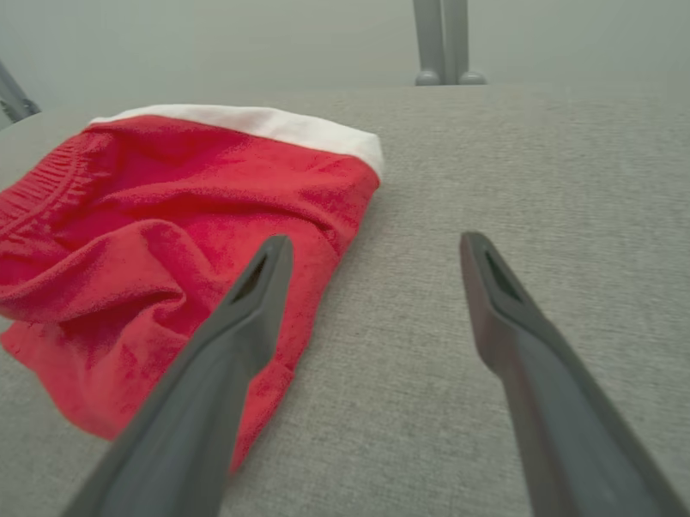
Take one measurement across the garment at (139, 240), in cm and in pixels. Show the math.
Physical span ≈ 14.3 cm
Edge pixels: (63, 412), (200, 106)
Span in pixels = √((200 − 63)² + (412 − 106)²) = 335 px
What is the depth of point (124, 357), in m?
0.154
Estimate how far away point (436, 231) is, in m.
0.224
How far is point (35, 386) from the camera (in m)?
0.205
